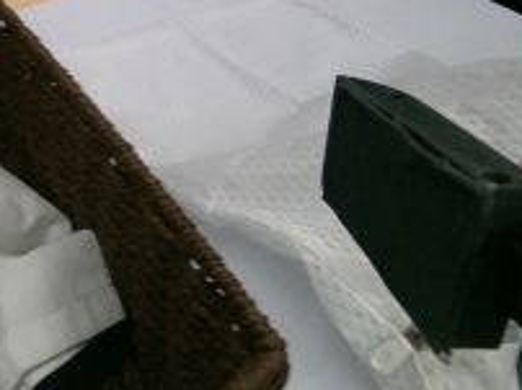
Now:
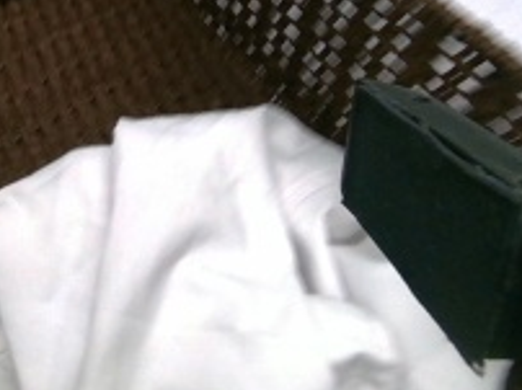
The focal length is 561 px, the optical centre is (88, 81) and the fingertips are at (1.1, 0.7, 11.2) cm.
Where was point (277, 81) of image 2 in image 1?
[4, 136]
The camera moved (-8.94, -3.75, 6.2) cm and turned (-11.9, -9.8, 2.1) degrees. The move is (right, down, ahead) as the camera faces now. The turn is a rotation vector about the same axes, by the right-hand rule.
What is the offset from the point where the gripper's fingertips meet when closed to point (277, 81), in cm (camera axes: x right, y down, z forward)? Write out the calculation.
In image 1: (4, 136)
Lens distortion: small
With the camera's turn undone = (4, 136) rotated by (11.9, 9.8, -2.1) degrees = (101, 20)
Shift in x = 101 − 277 = -176 px
Pixels from centre = 101 − 88 = 13 px
Depth = (focal length × move right − pixels from centre × move ahead) / shift = (561 × (-8.94) − 13 × 6.2) / (-176) = (-5015.34 − 80.6) / (-176) = -5095.94 / (-176) = 29.0 cm
Right of the camera = (x − centre x) × depth / focal length = (277 − 88) × 29.0 / 561 = 9.8 cm
Down from the camera = (y − centre y) × depth / focal length = (81 − 81) × 29.0 / 561 = 0.0 cm
From the fingertips = (right, down, depth) − fingertips = (9.8, 0.0, 29.0) − (1.1, 0.7, 11.2) = (8.7, -0.7, 17.8) cm
Between the fingers? no
